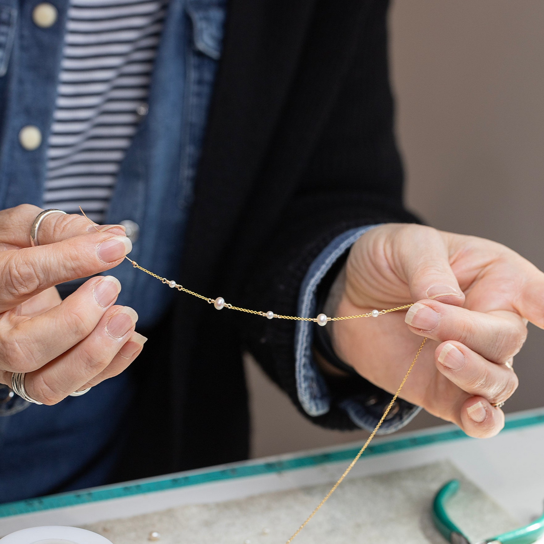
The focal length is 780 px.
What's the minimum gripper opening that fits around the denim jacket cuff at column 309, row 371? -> roughly 8.8 cm
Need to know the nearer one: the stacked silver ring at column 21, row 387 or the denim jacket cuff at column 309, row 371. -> the stacked silver ring
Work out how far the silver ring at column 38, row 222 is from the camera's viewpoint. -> roughly 32.3 cm
